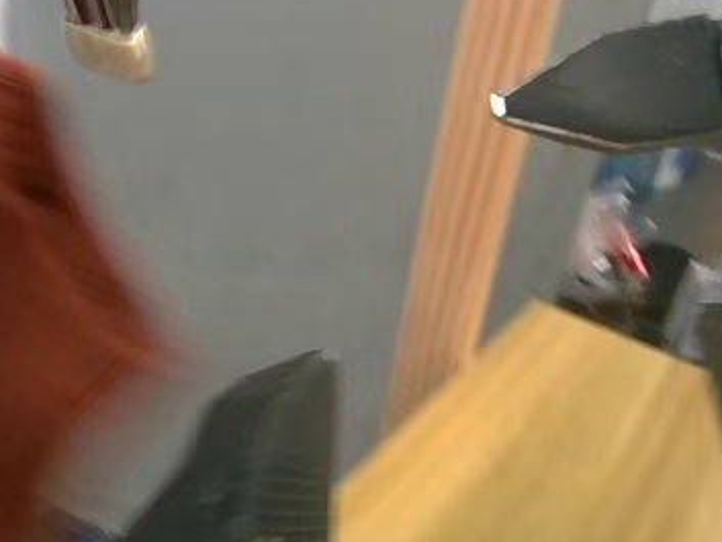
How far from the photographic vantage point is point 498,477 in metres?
0.357

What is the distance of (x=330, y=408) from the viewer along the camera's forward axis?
0.328ft

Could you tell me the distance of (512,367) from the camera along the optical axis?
0.441 m

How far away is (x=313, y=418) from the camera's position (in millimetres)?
92

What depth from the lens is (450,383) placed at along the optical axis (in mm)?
415

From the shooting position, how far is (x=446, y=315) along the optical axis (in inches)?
16.46

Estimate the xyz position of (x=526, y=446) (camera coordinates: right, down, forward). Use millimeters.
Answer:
(79, 85, 380)

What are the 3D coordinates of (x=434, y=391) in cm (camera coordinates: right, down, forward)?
(3.9, 6.3, 42.1)

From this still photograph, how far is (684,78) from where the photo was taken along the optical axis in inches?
5.98

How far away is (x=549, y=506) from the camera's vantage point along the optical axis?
1.135 ft

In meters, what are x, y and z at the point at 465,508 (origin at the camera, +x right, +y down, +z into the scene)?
(0.044, 0.101, 0.337)

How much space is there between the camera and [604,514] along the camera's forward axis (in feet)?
1.134
